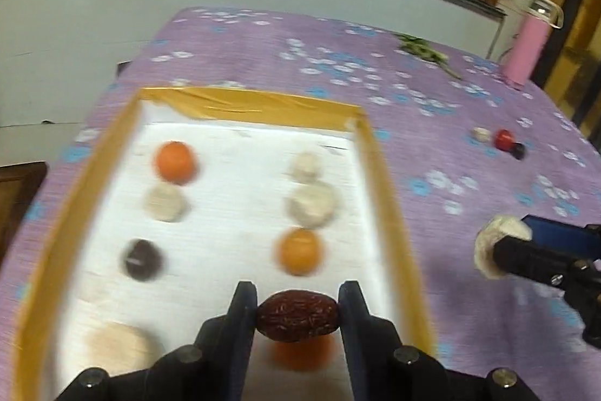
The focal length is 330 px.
Compute the depth of the orange fruit located at (176, 163) in camera coordinates. Answer in mm.
Answer: 247 millimetres.
gripper aperture needed for the orange fruit located at (176, 163) (mm)?
Answer: 36 millimetres.
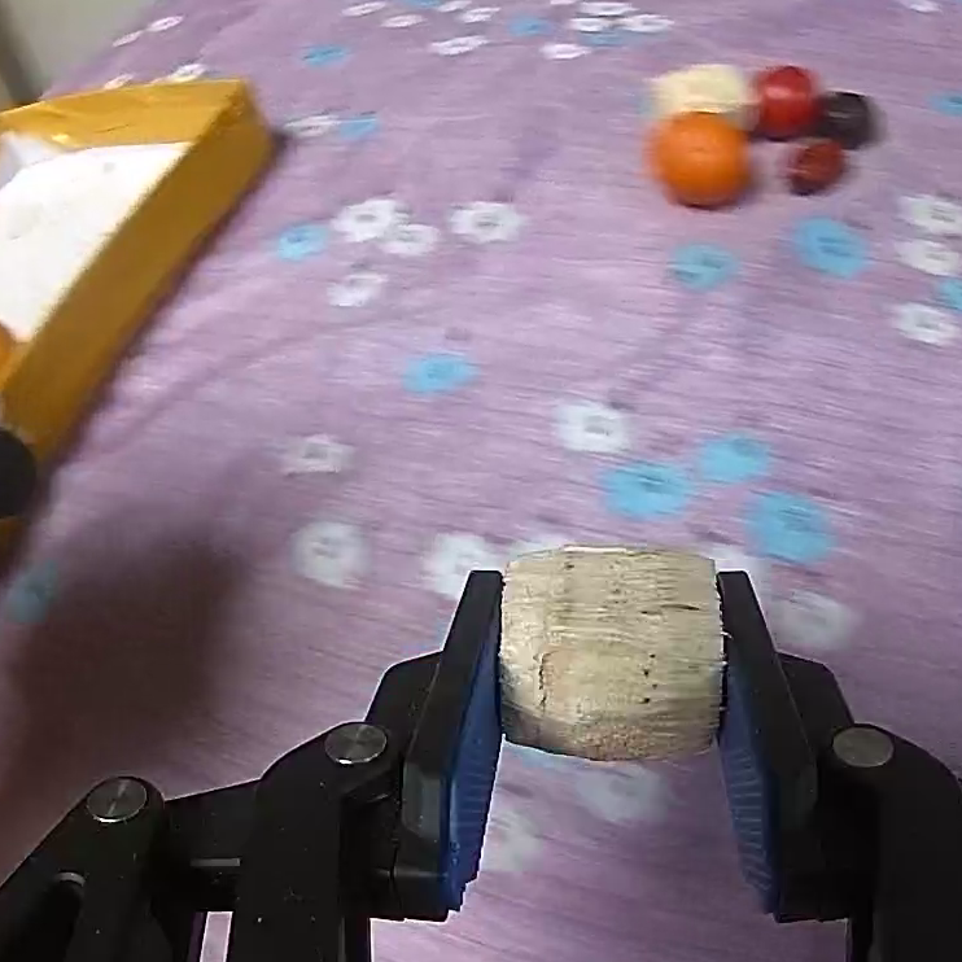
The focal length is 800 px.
Compute the depth of the orange located at (695, 152) in camera coordinates. Answer in mm.
Answer: 267 millimetres.
gripper aperture needed for the orange located at (695, 152) (mm)?
Answer: 36 millimetres.
